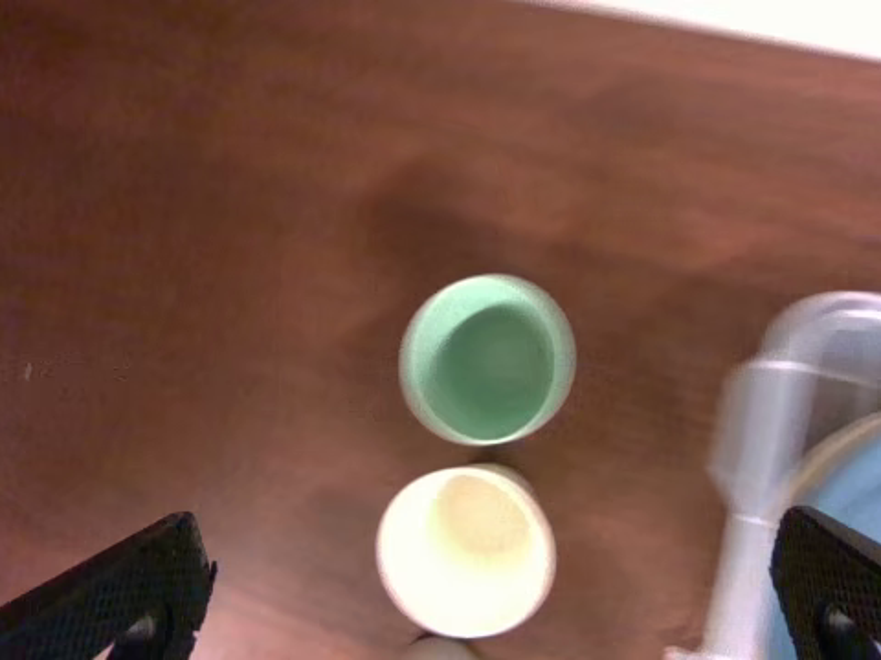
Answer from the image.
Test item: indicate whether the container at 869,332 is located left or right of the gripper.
right
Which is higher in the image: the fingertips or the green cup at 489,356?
the green cup at 489,356
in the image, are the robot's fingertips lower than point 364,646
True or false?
false
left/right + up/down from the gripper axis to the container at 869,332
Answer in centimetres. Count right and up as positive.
13.6, -2.3
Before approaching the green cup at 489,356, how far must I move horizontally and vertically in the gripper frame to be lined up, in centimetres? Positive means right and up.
-0.5, -9.9
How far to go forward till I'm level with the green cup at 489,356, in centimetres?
24.4
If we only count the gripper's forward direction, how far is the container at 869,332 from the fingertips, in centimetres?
12.3
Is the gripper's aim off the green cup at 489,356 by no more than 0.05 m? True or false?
false
